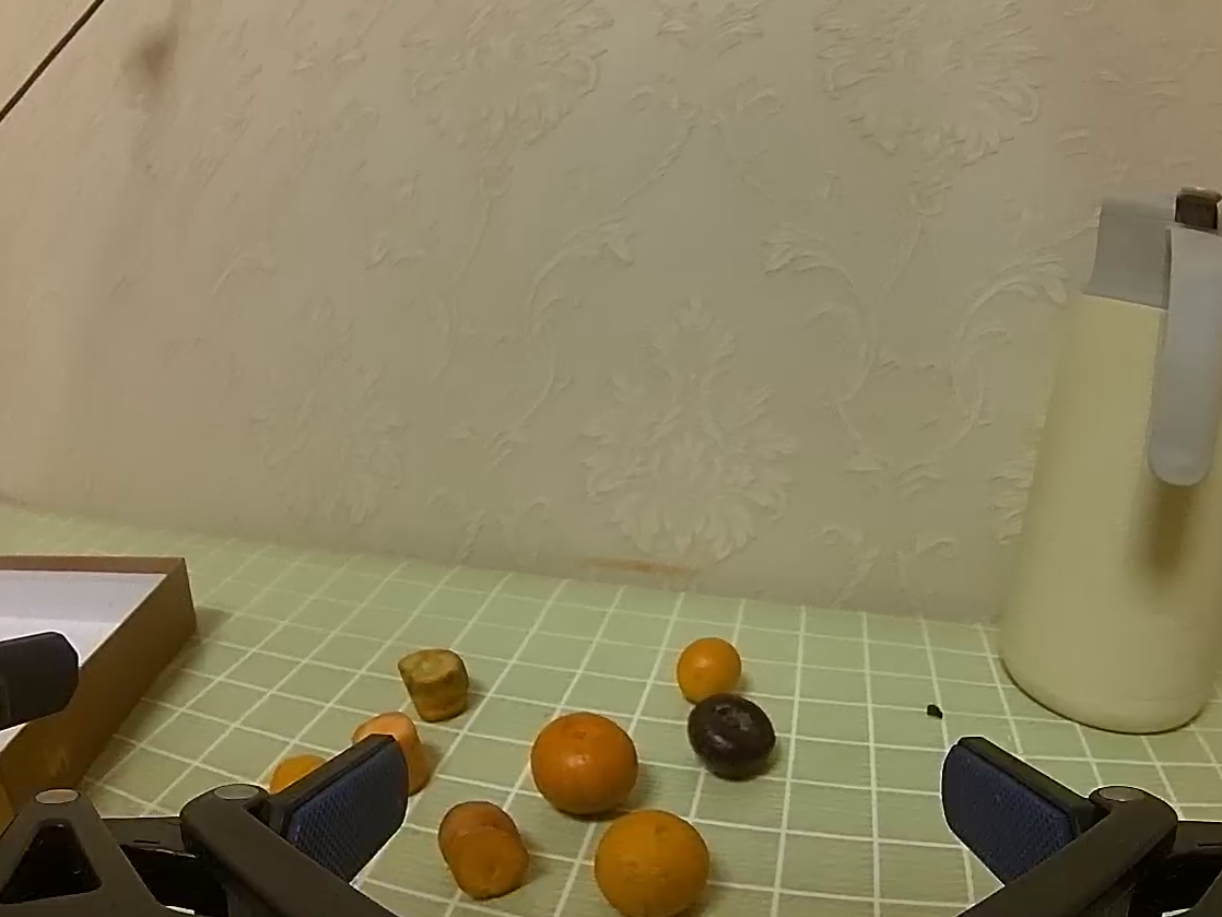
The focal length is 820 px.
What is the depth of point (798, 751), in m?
0.378
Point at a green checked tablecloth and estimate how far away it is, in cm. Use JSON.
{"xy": [843, 666], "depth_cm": 45.5}
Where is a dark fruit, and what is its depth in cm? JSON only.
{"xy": [730, 737], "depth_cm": 35.3}
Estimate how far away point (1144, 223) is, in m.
0.327
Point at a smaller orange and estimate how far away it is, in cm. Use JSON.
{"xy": [709, 669], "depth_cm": 40.3}
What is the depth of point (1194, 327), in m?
0.283
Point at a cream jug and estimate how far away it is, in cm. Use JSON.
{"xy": [1139, 491], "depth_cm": 34.5}
